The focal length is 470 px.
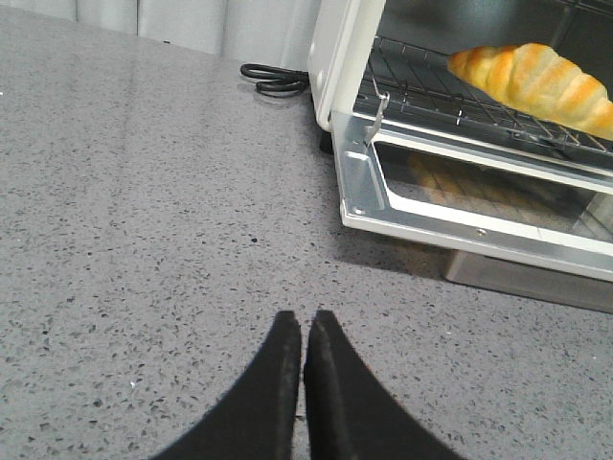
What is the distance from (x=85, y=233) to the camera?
0.811 feet

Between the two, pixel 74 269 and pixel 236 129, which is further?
pixel 236 129

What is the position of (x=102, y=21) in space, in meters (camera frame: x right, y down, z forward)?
(-0.260, -0.237, 0.599)

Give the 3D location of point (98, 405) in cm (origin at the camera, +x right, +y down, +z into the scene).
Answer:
(-7.4, 7.0, 16.8)

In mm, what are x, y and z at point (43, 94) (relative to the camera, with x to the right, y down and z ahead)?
(-215, -93, 386)

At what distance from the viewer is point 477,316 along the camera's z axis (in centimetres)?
26.5

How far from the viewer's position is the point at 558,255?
279 millimetres

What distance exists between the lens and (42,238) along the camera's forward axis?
237mm

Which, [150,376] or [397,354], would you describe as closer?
[150,376]

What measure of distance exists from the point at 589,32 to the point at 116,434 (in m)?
0.595

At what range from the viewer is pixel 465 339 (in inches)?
9.66

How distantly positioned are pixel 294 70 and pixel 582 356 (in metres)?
0.441

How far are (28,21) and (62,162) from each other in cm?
35.1

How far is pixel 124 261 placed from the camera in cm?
23.6

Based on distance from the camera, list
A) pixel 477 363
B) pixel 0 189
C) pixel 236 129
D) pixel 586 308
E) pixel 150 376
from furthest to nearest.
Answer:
pixel 236 129 → pixel 586 308 → pixel 0 189 → pixel 477 363 → pixel 150 376

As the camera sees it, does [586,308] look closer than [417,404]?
No

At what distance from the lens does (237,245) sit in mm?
268

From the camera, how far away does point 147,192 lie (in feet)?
0.969

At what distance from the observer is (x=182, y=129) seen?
0.391m

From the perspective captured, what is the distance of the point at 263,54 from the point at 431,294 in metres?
0.467

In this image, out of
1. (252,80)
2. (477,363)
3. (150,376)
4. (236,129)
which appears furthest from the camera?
(252,80)

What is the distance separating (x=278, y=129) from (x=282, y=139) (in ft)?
0.076

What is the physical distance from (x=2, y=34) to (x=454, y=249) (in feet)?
1.640
